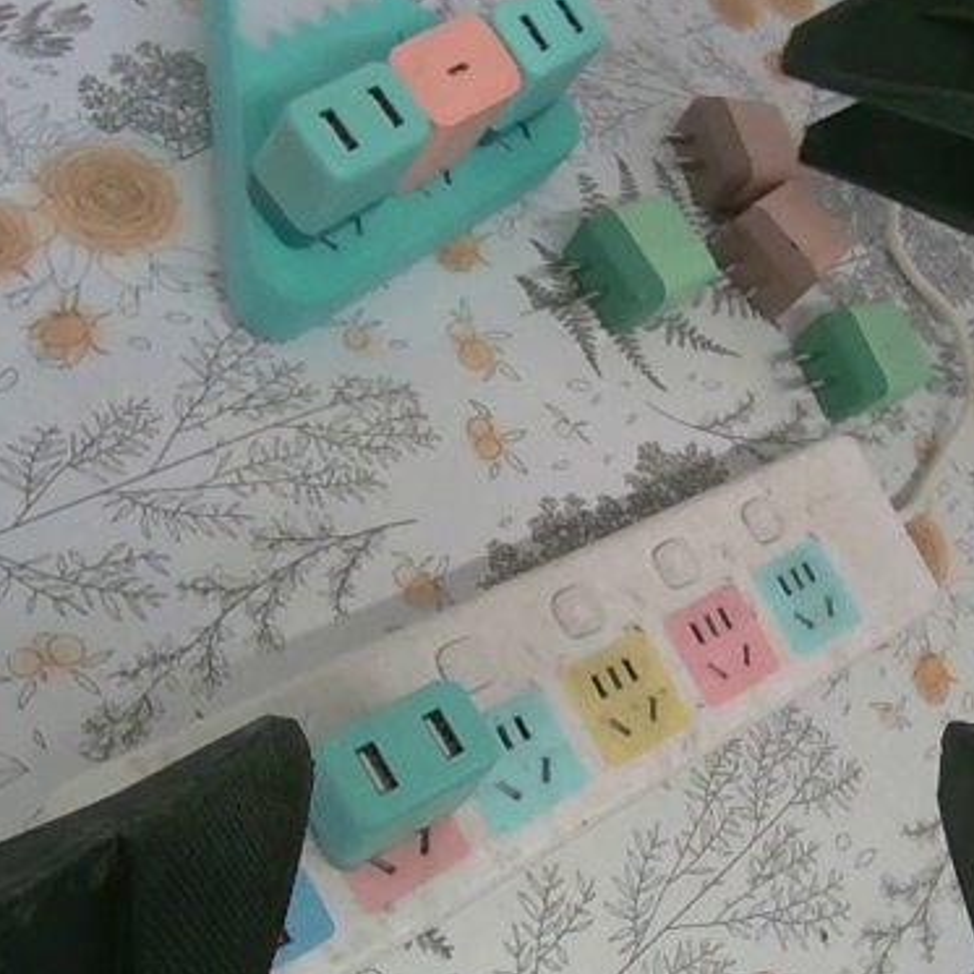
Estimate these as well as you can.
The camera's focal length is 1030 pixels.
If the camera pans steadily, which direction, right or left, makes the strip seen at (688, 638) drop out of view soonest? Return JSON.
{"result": "left"}
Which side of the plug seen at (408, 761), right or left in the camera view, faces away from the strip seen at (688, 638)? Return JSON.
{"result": "left"}
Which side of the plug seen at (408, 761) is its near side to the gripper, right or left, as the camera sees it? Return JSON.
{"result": "right"}
